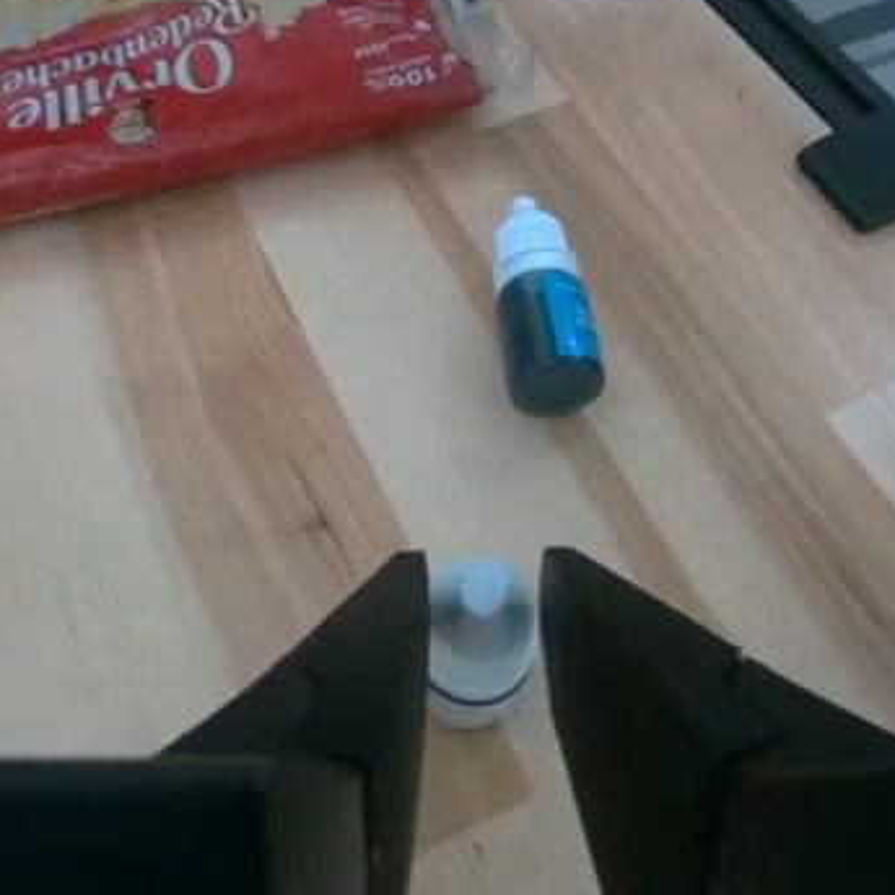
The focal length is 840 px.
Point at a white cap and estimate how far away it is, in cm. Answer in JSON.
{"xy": [533, 247], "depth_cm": 17.4}
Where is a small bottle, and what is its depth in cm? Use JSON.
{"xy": [546, 315], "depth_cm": 16.3}
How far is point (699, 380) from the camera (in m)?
0.17
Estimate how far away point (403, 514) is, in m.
0.16
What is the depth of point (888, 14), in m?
1.38
